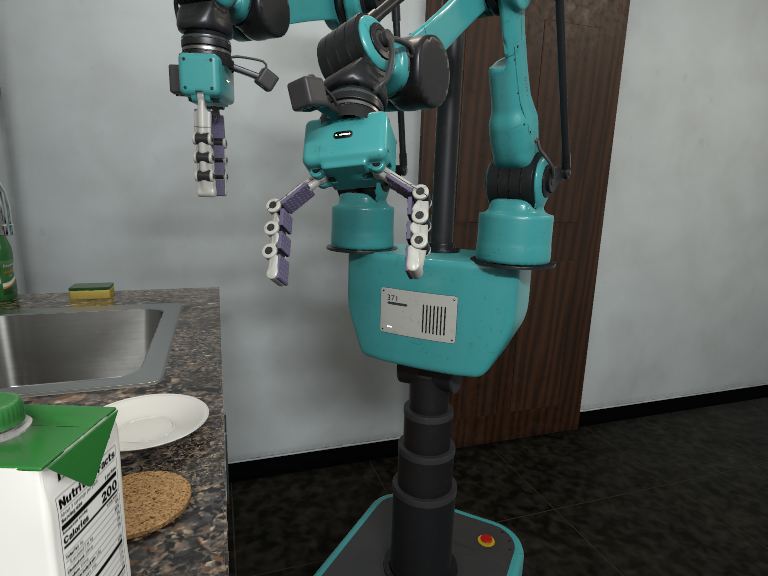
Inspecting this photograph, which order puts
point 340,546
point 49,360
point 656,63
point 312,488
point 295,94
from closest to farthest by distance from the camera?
point 295,94 → point 49,360 → point 340,546 → point 312,488 → point 656,63

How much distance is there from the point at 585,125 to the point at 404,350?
1.638 m

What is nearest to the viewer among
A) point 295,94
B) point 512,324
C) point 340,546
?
point 295,94

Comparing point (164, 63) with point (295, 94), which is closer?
point (295, 94)

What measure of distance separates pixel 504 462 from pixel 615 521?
507 mm

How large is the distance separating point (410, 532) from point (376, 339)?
0.493 meters

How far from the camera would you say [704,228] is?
2.589 metres

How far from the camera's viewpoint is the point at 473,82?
77.13 inches

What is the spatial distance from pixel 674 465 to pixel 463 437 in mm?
971

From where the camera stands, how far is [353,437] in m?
2.165

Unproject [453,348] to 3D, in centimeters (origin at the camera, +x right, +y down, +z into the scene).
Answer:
(14.7, 12.8, 102.6)

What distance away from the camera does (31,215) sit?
1.606 metres

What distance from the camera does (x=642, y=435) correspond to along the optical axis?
250.8 centimetres

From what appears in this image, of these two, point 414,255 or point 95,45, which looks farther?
point 95,45

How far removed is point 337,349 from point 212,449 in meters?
1.480

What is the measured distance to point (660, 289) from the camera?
257.7cm

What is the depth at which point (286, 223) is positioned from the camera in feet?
1.536

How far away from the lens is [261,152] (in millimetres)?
1796

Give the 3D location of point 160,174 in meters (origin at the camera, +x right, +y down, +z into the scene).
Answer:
(-0.786, -0.399, 1.704)

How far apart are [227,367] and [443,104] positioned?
135.0 centimetres

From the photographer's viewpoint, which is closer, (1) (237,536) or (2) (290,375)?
(1) (237,536)

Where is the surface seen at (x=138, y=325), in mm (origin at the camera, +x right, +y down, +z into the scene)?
(-603, 92, 1190)

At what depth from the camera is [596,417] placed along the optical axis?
2.601 metres
